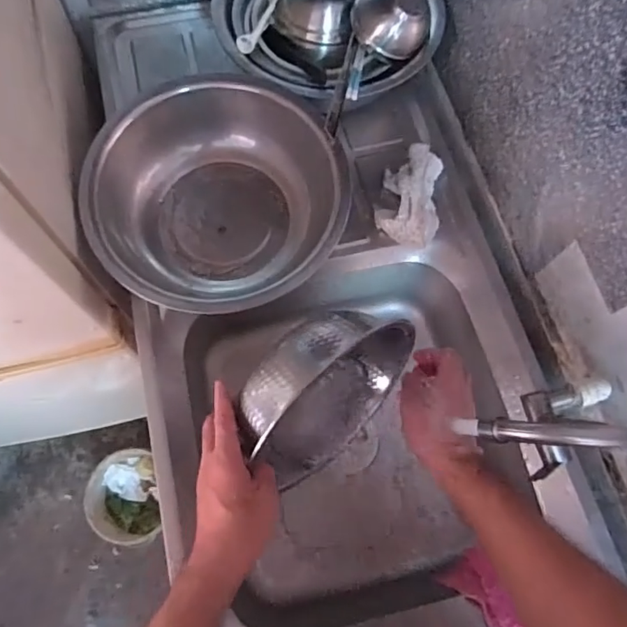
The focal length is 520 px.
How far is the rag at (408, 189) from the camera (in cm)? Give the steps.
Edges: (413, 143), (406, 247)
Actual size ≈ 14.9 cm
Size in the image = √((413 - 406)² + (247 - 143)²) = 104 px
Distance from the camera = focal length · actual size / size in the image = 520 · 14.9 / 104 = 74.5 cm
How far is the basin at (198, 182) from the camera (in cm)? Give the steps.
Edges: (78, 194), (352, 194)
Actual size ≈ 36.0 cm
Size in the image = 352 - 78 = 274 px
Distance from the camera = focal length · actual size / size in the image = 520 · 36.0 / 274 = 68.3 cm
